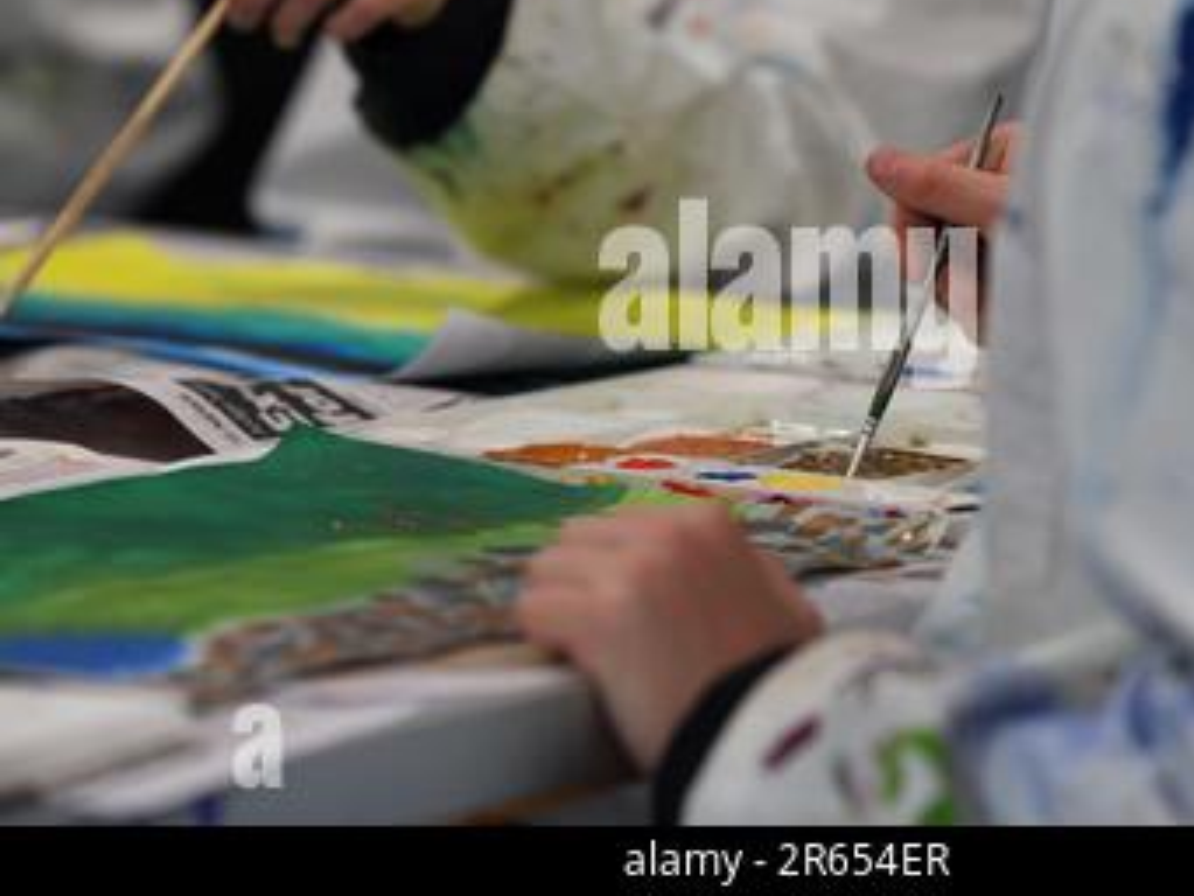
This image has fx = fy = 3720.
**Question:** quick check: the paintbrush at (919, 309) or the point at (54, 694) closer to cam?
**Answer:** That would be the point at (54, 694).

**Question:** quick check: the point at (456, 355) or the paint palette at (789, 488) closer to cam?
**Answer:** That would be the paint palette at (789, 488).

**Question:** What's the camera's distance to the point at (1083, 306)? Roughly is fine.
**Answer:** 113 cm from the camera.

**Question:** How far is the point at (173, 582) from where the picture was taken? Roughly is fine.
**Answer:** 126 cm, roughly.

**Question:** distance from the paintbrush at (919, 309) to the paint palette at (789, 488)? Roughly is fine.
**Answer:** Roughly 13 cm in a straight line.

